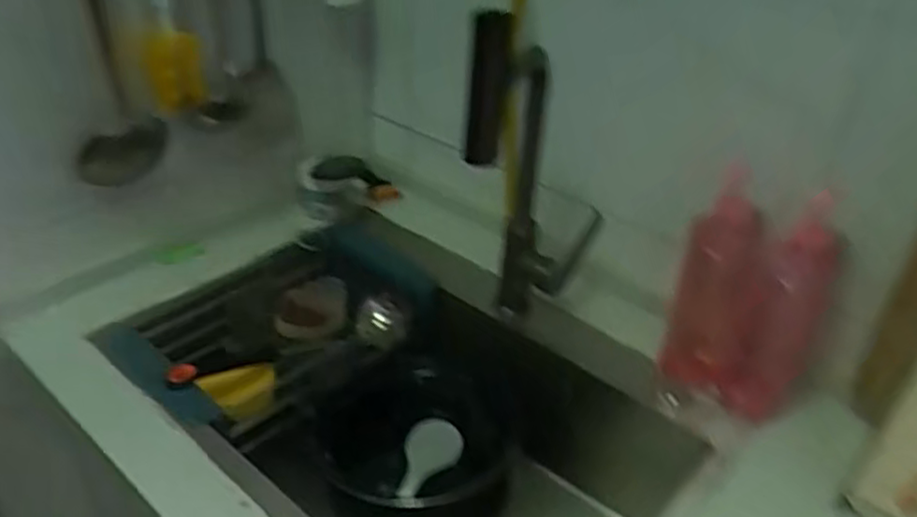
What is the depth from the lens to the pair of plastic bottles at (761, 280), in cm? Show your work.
Edges: (822, 191), (761, 420)
Physical span across the view ≈ 26.1 cm
Span in pixels = √((822 − 761)² + (420 − 191)²) = 237 px
Focal length ≈ 710 px
Distance = focal length × physical span ÷ span in pixels = 710 × 26.1 ÷ 237 = 78.2 cm
